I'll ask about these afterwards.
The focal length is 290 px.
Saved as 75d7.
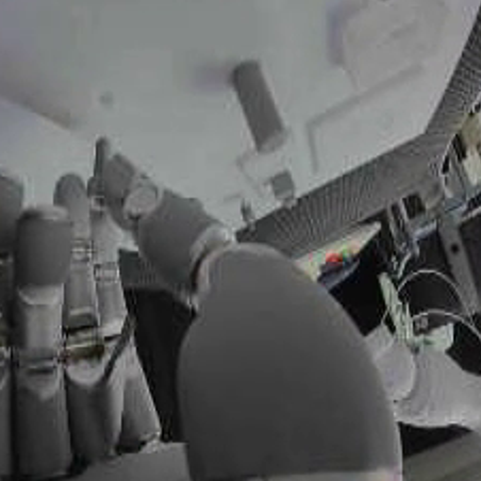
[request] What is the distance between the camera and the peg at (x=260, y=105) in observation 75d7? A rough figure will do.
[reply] 13 cm
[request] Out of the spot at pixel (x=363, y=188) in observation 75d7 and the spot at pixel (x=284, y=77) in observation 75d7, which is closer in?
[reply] The spot at pixel (x=284, y=77) in observation 75d7
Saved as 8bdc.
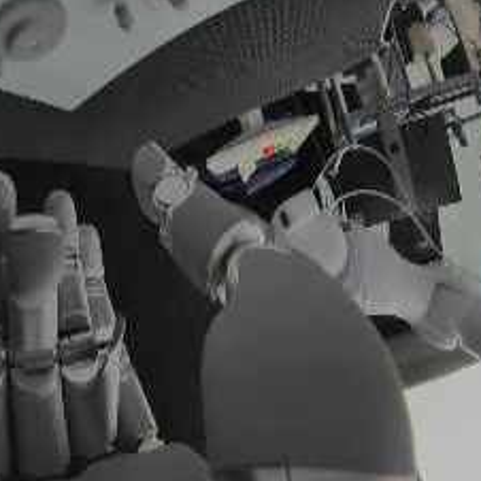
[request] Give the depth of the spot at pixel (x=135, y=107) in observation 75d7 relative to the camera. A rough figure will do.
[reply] 13 cm
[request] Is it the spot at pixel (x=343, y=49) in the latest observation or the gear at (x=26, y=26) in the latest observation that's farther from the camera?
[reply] The spot at pixel (x=343, y=49) in the latest observation
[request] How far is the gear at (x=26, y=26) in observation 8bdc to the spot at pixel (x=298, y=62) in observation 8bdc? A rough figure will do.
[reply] 46 cm
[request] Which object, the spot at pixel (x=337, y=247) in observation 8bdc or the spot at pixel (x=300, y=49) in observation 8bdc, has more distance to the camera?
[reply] The spot at pixel (x=300, y=49) in observation 8bdc
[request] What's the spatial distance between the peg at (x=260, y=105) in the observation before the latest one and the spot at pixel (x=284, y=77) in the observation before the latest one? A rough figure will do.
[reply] 5 cm
